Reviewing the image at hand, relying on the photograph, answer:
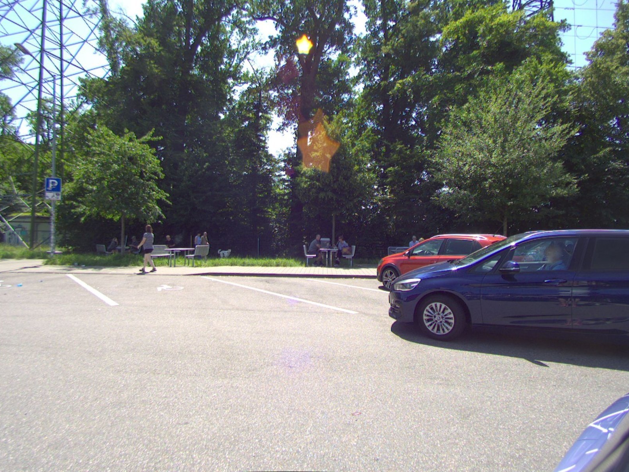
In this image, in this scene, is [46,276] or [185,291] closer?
[185,291]

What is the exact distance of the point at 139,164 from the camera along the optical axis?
722 inches

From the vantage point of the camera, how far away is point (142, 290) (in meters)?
9.48

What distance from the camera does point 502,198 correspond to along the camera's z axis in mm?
17781

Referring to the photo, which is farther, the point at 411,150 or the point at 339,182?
the point at 411,150

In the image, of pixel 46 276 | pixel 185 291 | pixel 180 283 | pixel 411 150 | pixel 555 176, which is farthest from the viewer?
pixel 411 150

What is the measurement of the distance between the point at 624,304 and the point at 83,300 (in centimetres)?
913

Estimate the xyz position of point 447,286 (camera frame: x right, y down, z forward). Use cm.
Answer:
(186, 69, 563)

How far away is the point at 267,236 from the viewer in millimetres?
28143

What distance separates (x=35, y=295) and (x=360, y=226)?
68.3 feet

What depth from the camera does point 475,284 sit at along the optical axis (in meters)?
5.56

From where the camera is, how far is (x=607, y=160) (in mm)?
21652

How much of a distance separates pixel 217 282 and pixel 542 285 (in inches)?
329

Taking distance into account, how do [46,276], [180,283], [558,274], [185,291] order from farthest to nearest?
[46,276] > [180,283] > [185,291] > [558,274]

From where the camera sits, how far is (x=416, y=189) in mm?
25455

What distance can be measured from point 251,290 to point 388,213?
55.6 ft

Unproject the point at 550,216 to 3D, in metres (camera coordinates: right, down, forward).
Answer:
(12.09, -0.96, 20.87)

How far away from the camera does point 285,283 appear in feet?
36.8

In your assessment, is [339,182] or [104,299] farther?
[339,182]

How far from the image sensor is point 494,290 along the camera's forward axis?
5.44 meters

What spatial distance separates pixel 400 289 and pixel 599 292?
240cm

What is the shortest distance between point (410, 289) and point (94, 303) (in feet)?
20.3

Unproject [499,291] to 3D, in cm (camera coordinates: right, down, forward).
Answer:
(248, 71, 543)
